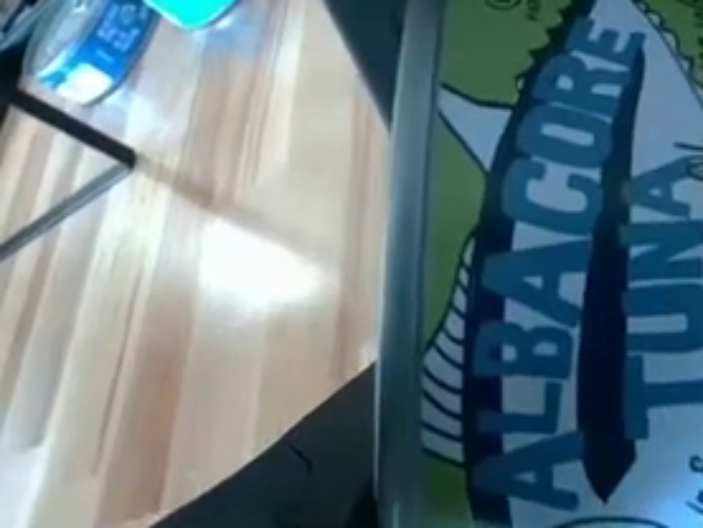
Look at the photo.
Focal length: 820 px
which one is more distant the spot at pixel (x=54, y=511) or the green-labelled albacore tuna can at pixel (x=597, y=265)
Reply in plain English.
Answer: It would be the spot at pixel (x=54, y=511).
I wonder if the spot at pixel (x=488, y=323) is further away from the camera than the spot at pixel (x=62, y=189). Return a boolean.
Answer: false
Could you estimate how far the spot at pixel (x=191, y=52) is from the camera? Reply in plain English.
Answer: Depth: 0.430 m.
